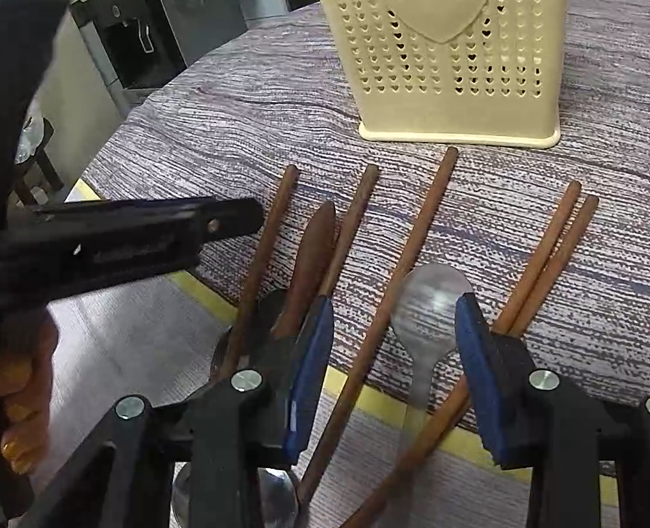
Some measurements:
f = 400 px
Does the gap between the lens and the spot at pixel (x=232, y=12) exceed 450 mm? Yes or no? yes
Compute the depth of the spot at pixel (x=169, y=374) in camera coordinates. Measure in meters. Approximately 0.194 m.
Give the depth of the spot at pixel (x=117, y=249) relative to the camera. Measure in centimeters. Looks like 11.3 cm.
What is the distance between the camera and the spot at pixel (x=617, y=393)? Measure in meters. The camera is 0.119 m from the spot at pixel (x=617, y=393).
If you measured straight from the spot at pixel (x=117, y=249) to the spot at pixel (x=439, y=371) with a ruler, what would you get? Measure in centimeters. Best guess: 12.7 cm.
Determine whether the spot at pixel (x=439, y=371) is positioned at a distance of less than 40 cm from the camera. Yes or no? yes
